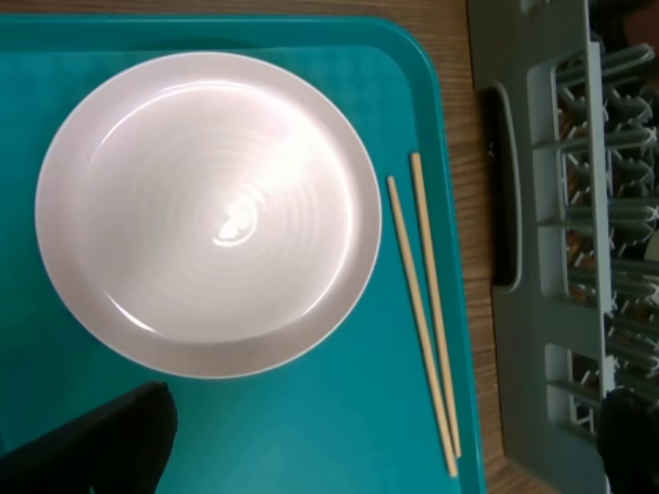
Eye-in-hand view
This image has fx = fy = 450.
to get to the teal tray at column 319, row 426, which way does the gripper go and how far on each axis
47 mm left, 173 mm down and 150 mm forward
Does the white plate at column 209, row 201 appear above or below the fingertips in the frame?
above
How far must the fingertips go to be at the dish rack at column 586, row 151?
227 mm
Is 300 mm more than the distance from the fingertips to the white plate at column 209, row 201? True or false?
true
